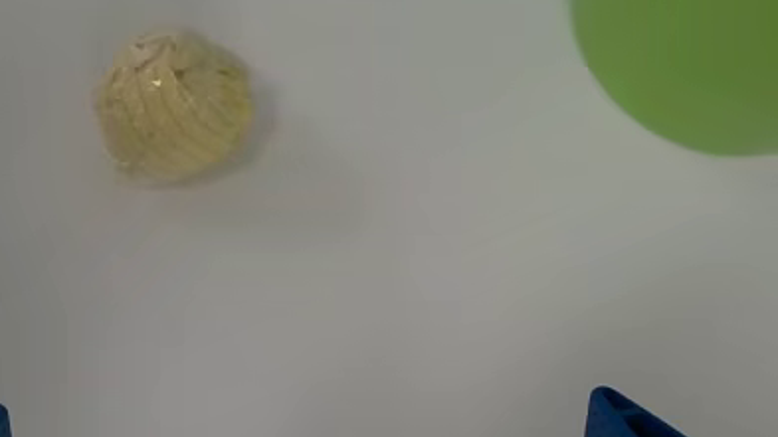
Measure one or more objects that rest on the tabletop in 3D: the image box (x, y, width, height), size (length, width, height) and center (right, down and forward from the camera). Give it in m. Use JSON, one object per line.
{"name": "gold foil ball", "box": [95, 30, 158, 152], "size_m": [0.058, 0.057, 0.057], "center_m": [-0.090, -0.043, 0.329]}

